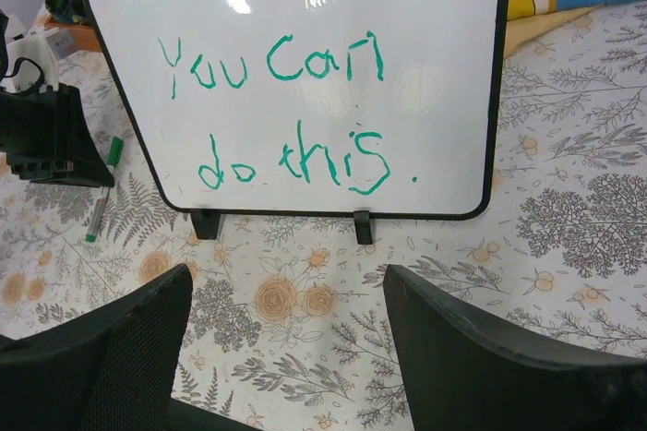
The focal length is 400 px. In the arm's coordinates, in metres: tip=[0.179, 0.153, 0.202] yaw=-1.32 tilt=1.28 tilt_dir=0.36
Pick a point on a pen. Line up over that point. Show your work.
Pen: at (115, 152)
Spot straight below the gripper: (380, 335)
Offset right in the picture ≈ -0.313 m
Offset up in the picture ≈ 0.238 m
Picture right, in the arm's axes = (cos(yaw), sin(yaw)) = (cos(-1.32), sin(-1.32)) = (0.248, -0.969)
Picture up, in the arm's axes = (-sin(yaw), cos(yaw)) = (0.969, 0.248)
Move = offset right · picture right + offset up · picture up = -0.313 · (0.248, -0.969) + 0.238 · (0.969, 0.248) = (0.153, 0.362) m
Goal = tip + move = (0.179, 0.153) + (0.153, 0.362) = (0.332, 0.515) m
Distance to move = √(0.153² + 0.362²) = 0.393 m
Lined up already (within 0.02 m)? 0.393 ≥ 0.02, so no
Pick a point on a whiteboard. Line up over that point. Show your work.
Whiteboard: at (311, 105)
Spot straight below the gripper: (380, 335)
Offset right in the picture ≈ -0.020 m
Offset up in the picture ≈ 0.155 m
Picture right, in the arm's axes = (cos(yaw), sin(yaw)) = (cos(-1.32), sin(-1.32)) = (0.248, -0.969)
Picture up, in the arm's axes = (-sin(yaw), cos(yaw)) = (0.969, 0.248)
Move = offset right · picture right + offset up · picture up = -0.020 · (0.248, -0.969) + 0.155 · (0.969, 0.248) = (0.145, 0.058) m
Goal = tip + move = (0.179, 0.153) + (0.145, 0.058) = (0.324, 0.211) m
Distance to move = √(0.145² + 0.058²) = 0.156 m
Lined up already (within 0.02 m)? 0.156 ≥ 0.02, so no
